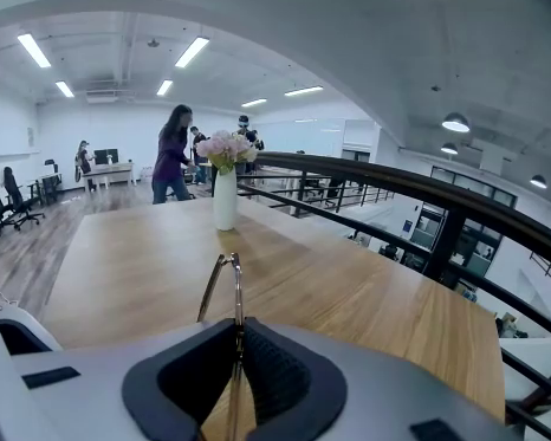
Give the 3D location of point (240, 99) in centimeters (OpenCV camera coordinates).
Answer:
(-98.1, -388.8, 510.2)

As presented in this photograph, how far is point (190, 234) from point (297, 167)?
0.55 metres

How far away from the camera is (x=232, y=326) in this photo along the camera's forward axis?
0.298 ft

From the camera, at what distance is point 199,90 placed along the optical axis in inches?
169.87

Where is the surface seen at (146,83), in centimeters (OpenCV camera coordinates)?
(-324.2, -378.9, 335.2)

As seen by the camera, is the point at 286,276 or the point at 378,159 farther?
the point at 378,159

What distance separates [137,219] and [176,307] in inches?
18.47

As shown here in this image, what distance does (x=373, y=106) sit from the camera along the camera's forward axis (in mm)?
2877

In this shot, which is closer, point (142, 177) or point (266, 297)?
point (266, 297)

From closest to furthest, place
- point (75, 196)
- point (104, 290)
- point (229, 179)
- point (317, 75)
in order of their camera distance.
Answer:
1. point (104, 290)
2. point (229, 179)
3. point (317, 75)
4. point (75, 196)

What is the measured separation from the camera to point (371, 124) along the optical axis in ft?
13.33

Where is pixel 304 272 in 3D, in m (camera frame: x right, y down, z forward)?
(0.066, 0.114, 0.392)

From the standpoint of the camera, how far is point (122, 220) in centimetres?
50.0

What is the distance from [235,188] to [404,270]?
0.54 m

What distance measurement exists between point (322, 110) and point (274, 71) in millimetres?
1638

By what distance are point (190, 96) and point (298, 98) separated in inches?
126.11

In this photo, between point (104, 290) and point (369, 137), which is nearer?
point (104, 290)

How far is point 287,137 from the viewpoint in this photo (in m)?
5.01

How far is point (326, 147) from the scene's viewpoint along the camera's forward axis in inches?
182.99

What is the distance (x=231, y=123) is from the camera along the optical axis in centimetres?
535.9

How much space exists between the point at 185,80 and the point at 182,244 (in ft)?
17.86

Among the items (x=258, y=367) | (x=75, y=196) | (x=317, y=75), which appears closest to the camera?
(x=258, y=367)

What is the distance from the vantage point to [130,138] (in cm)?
390.8
